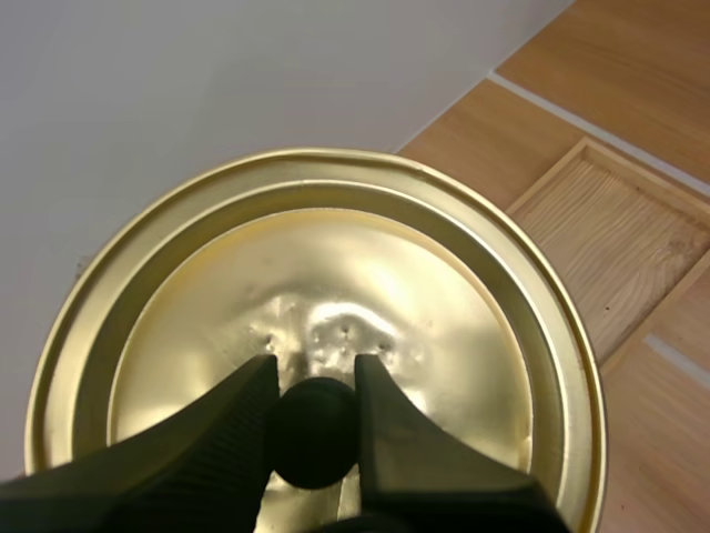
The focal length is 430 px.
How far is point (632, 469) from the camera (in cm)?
32.7
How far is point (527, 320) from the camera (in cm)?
14.2
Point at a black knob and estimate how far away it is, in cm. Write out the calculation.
Pixel: (313, 426)
Edges: (311, 379), (311, 489)
Size in pixels = 489 - 379 = 110 px
True size: about 2.8 cm
Distance = focal length * true size / size in pixels = 430 * 2.8 / 110 = 10.9 cm
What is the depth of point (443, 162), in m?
0.482
